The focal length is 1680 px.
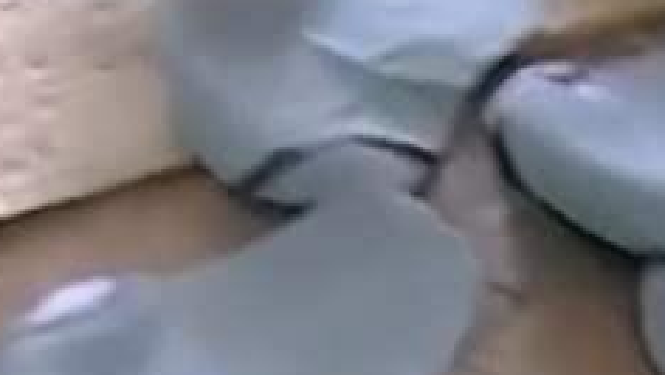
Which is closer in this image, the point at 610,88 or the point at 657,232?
the point at 657,232

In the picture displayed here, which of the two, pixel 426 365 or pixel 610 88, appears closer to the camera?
pixel 426 365

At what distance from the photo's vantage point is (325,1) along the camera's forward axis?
3.595 feet

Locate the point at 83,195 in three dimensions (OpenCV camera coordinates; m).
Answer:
(-0.151, 0.005, 1.024)

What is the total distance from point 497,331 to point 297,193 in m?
0.141

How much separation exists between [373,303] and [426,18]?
260 millimetres

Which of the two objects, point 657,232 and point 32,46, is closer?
point 657,232

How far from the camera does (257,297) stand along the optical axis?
3.066 ft

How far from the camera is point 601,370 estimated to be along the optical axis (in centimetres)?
87.8

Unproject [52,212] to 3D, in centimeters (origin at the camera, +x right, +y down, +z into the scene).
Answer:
(-16.9, 1.5, 101.5)

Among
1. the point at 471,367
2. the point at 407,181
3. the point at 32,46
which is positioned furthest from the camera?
the point at 32,46

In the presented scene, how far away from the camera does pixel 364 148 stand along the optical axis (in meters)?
0.998

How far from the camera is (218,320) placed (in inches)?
36.57

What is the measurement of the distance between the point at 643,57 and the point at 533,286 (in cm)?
18.9

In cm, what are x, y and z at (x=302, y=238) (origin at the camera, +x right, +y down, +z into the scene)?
(-1.7, 2.9, 94.9)

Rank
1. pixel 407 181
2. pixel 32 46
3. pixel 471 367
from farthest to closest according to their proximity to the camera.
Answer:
pixel 32 46 > pixel 407 181 > pixel 471 367

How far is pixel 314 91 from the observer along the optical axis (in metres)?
1.021

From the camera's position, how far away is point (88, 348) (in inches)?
34.65

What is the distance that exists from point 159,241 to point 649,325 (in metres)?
0.298

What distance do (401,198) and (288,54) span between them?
13.5cm

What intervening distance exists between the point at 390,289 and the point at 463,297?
1.62 inches

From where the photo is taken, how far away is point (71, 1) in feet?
3.731

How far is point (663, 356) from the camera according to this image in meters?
0.864
